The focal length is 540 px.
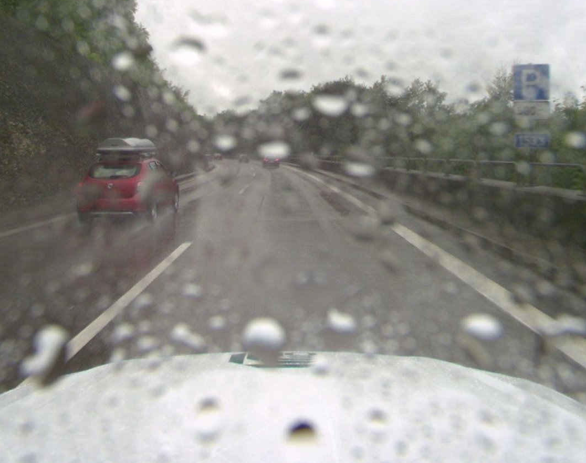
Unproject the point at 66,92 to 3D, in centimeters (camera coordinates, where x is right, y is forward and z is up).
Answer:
(-883, 1983, 534)

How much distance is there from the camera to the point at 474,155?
9248mm

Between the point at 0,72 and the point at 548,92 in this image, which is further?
the point at 0,72

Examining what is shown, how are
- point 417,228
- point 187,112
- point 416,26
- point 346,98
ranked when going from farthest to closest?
point 346,98 → point 187,112 → point 417,228 → point 416,26

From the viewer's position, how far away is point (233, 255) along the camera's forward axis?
8.28 metres

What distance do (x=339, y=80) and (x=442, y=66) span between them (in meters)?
67.4

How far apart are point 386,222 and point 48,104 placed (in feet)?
42.3

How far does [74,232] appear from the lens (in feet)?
33.7

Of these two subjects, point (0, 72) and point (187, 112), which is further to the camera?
point (187, 112)

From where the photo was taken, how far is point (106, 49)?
96.3ft

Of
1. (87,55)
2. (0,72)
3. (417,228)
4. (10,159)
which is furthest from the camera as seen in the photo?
(87,55)

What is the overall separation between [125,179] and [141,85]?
2775 centimetres

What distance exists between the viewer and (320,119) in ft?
242

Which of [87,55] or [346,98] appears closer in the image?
[87,55]

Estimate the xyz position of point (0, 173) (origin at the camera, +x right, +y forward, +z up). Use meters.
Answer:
(-7.75, 13.70, 1.52)

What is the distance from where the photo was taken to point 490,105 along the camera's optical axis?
358 inches

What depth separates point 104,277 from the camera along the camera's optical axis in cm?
1042

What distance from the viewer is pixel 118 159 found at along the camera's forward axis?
34.7 ft

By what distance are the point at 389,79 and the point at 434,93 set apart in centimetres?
3622

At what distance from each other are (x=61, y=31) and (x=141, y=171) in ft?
47.1

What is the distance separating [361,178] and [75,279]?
16572 millimetres

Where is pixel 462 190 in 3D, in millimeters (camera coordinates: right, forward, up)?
(2882, 9329, 737)

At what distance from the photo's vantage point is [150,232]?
415 inches
